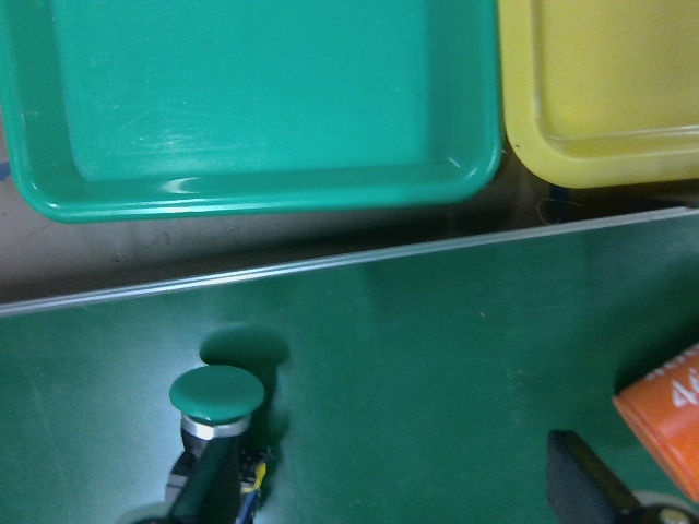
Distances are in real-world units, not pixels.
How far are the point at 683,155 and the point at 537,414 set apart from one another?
0.460 feet

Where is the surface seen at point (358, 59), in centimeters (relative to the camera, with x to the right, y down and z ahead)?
(0.3, -10.0, 25.0)

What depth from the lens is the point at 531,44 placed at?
231 millimetres

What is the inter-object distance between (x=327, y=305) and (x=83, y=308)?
0.099 metres

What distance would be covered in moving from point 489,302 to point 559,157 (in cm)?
7.7

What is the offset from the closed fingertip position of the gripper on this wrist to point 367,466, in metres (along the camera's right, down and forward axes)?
(-0.005, 0.029, 0.054)

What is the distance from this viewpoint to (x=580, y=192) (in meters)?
0.259

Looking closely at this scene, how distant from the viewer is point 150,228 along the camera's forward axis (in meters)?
0.271

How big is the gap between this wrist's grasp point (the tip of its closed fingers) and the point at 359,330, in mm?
55

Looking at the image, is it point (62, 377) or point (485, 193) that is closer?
point (62, 377)

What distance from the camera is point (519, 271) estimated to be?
19.8 centimetres

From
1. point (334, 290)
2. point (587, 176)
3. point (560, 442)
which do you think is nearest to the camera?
point (560, 442)

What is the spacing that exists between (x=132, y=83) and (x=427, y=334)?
19.3 cm

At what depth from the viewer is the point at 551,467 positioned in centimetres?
14.2

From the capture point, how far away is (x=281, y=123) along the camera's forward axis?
25.7 centimetres

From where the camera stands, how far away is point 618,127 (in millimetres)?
249

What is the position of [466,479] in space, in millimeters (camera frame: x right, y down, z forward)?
(48, 91, 213)

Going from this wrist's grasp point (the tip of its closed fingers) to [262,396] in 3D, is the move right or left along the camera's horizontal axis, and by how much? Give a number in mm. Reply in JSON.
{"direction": "left", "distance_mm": 48}

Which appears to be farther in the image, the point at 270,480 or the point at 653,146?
the point at 653,146

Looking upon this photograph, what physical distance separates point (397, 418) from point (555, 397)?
65 mm

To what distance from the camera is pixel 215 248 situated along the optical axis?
0.892 ft

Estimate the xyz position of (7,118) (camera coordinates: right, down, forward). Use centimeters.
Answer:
(-16.5, -6.9, 24.2)

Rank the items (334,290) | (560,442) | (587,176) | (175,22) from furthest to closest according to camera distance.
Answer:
1. (175,22)
2. (587,176)
3. (334,290)
4. (560,442)

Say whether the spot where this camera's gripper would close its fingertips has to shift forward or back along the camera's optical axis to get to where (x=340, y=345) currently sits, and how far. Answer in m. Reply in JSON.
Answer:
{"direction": "forward", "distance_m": 0.046}

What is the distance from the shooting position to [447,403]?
0.208 m

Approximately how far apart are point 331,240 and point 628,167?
0.476 feet
